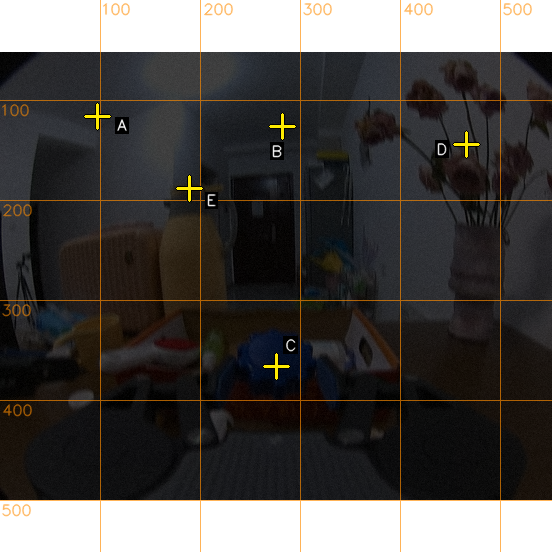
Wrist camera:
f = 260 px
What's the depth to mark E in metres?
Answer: 0.45
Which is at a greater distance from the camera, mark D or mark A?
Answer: mark A
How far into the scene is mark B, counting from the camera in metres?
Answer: 3.35
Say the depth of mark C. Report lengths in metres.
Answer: 0.14
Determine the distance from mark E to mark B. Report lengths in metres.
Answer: 3.84
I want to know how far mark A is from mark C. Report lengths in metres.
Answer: 3.78
